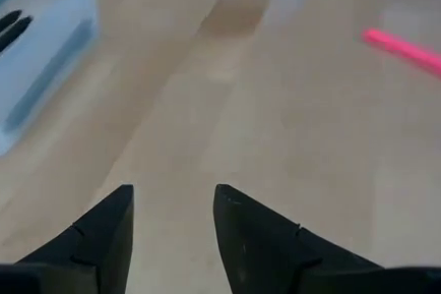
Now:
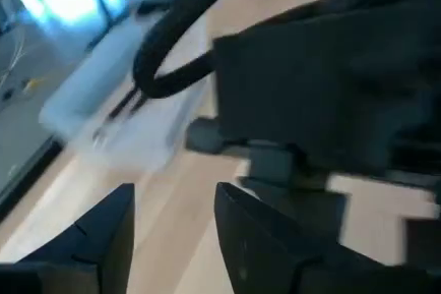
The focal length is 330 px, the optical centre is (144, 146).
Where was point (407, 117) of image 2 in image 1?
moved
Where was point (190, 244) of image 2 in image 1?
out of view
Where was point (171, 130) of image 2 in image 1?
[19, 101]
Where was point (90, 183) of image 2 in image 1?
out of view
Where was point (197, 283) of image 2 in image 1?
out of view
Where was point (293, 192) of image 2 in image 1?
moved
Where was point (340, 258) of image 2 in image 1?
on the gripper
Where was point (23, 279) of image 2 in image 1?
on the gripper
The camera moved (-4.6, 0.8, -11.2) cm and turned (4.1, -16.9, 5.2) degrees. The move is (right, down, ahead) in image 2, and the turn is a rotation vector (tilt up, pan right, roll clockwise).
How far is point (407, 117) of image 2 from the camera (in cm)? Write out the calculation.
Match in image 1: it moved, so can't triangulate
Depth by eye ≈ 7.0 cm
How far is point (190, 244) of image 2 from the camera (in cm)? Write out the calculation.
Match in image 1: out of view, so can't triangulate
Depth by eye ≈ 27.4 cm
